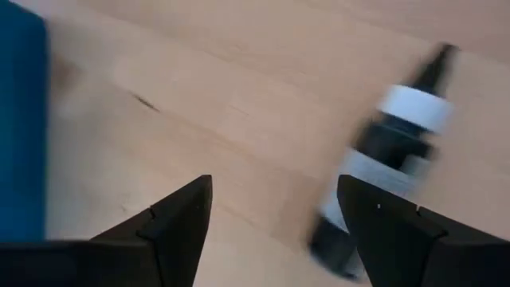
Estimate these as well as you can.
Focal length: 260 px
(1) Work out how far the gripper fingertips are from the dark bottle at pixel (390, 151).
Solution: ~2.1 in
